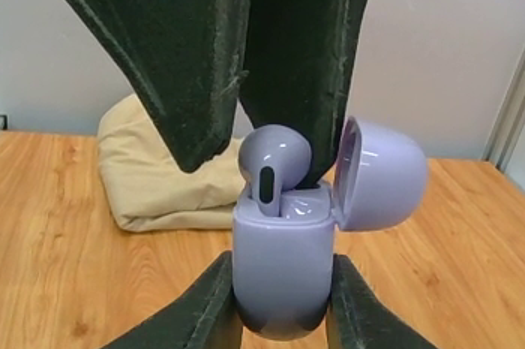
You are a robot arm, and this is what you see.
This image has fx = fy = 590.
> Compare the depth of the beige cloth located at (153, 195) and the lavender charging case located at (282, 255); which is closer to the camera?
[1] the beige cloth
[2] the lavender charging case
2
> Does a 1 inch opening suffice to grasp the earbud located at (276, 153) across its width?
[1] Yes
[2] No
1
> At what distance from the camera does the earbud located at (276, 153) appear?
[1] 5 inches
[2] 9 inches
1
